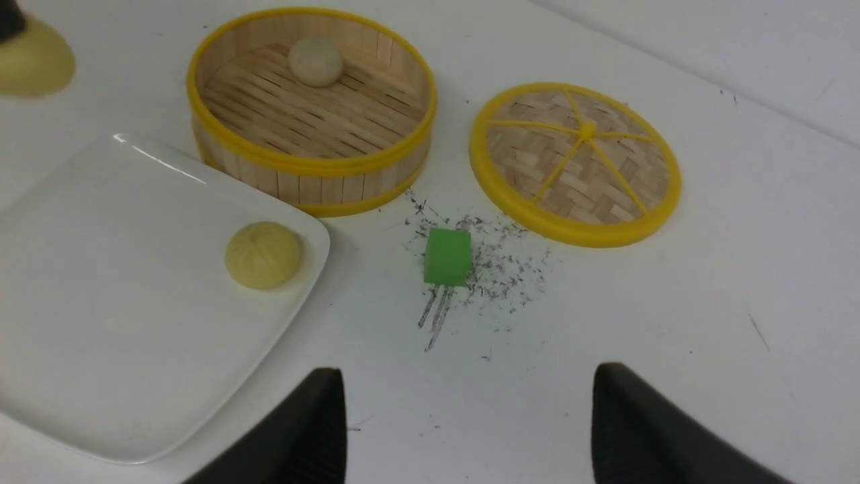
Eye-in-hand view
Before I pick it up, is the green cube @ (446,256) wider than 20 mm?
yes
Looking at this photo, what's the depth of the basket @ (326,145)? In mm, please. Leave out the unit.
561
How wide does the lid @ (574,165) measure? In mm, please. Leave out the unit.
214
I need to know which is nearer the camera, the plate @ (138,337) or the lid @ (574,165).
plate
At what distance from the camera does the green cube @ (446,256) appear? In mm, please. Leave out the unit.
498
